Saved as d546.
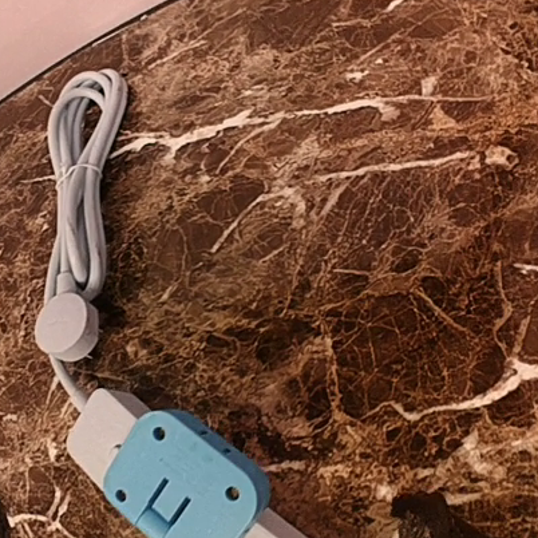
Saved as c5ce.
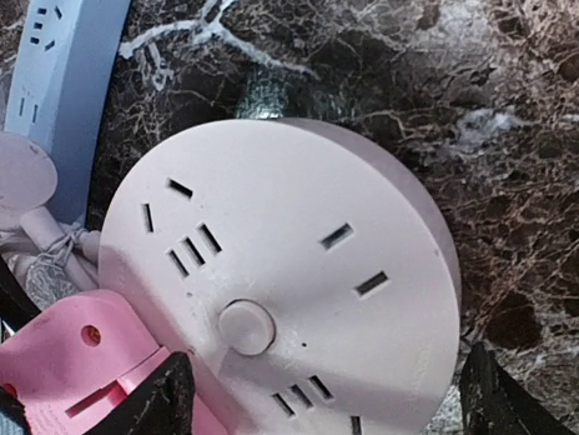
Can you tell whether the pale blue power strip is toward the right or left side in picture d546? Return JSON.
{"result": "left"}
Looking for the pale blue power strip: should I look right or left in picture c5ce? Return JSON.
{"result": "left"}
